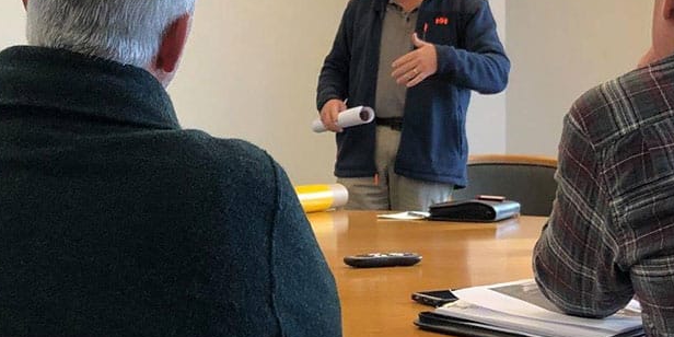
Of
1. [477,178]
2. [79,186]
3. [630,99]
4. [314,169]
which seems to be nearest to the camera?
[79,186]

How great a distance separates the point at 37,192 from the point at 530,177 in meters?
2.98

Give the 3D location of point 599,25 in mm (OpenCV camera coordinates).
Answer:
(1309, -719, 6629)

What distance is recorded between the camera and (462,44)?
4452 mm

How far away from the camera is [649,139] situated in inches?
59.4

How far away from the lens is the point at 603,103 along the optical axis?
1.56m

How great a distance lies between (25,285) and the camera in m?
1.05

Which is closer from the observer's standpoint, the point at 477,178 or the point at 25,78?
the point at 25,78

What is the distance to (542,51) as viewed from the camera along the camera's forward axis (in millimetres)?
6595

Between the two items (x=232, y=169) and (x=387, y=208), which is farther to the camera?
(x=387, y=208)

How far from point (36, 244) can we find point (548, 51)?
18.8ft

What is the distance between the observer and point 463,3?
4454mm

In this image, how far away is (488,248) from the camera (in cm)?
242

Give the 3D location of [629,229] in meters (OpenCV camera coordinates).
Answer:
(0.34, 0.07, 1.52)

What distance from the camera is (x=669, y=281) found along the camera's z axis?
1485mm

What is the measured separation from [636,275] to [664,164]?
136 mm

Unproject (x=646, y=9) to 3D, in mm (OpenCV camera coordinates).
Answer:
(1540, -799, 6646)

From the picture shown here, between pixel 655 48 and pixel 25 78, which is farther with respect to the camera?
pixel 655 48

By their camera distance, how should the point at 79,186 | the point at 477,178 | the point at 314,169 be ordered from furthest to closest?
the point at 314,169 > the point at 477,178 > the point at 79,186

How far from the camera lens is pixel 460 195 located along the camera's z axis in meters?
4.15

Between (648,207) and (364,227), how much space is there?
1406 mm

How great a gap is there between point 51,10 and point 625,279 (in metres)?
0.78

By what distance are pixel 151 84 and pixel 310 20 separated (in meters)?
5.41
